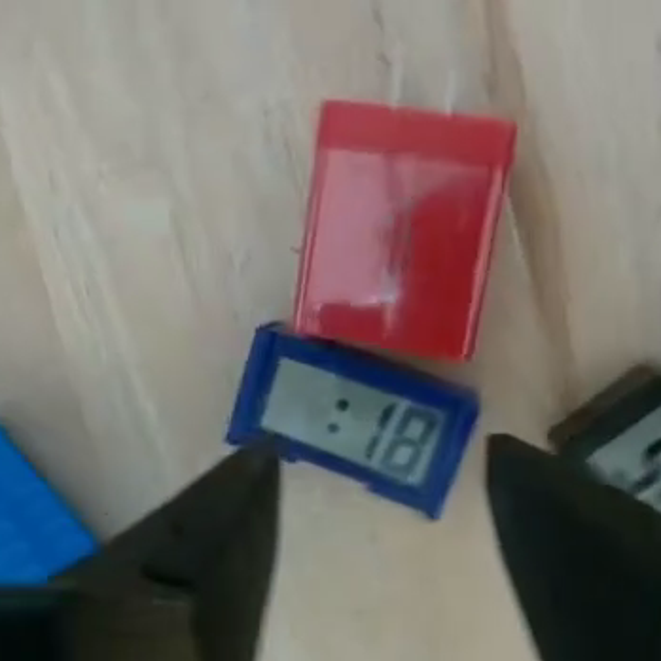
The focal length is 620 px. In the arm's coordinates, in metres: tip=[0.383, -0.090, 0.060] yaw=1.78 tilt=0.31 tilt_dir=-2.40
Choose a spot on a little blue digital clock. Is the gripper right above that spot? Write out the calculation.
Little blue digital clock: at (364, 417)
Going straight down, the gripper lands at: (396, 402)
Error right in the picture ≈ -0.009 m
Error up in the picture ≈ -0.004 m
Picture right, in the arm's axes = (cos(yaw), sin(yaw)) = (cos(1.78), sin(1.78)) = (-0.208, 0.978)
Picture up, in the arm's axes = (-sin(yaw), cos(yaw)) = (-0.978, -0.208)
Move = error right * picture right + error up * picture up = -0.009 * (-0.208, 0.978) + (-0.004) * (-0.978, -0.208) = (0.006, -0.008) m
Goal = tip + move = (0.383, -0.090) + (0.006, -0.008) = (0.389, -0.098) m
Length of the move = sqrt(0.006^2 + (-0.008)^2) = 0.010 m
Lined up (within 0.02 m)? 0.010 < 0.02, so yes
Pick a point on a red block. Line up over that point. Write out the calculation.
Red block: at (410, 171)
Going straight down, the gripper lands at: (396, 402)
Error right in the picture ≈ 0.004 m
Error up in the picture ≈ 0.056 m
Picture right, in the arm's axes = (cos(yaw), sin(yaw)) = (cos(1.78), sin(1.78)) = (-0.208, 0.978)
Picture up, in the arm's axes = (-sin(yaw), cos(yaw)) = (-0.978, -0.208)
Move = error right * picture right + error up * picture up = 0.004 * (-0.208, 0.978) + 0.056 * (-0.978, -0.208) = (-0.056, -0.008) m
Goal = tip + move = (0.383, -0.090) + (-0.056, -0.008) = (0.327, -0.098) m
Length of the move = sqrt((-0.056)^2 + (-0.008)^2) = 0.057 m
Already lined up (within 0.02 m)? 0.057 >= 0.02, so no
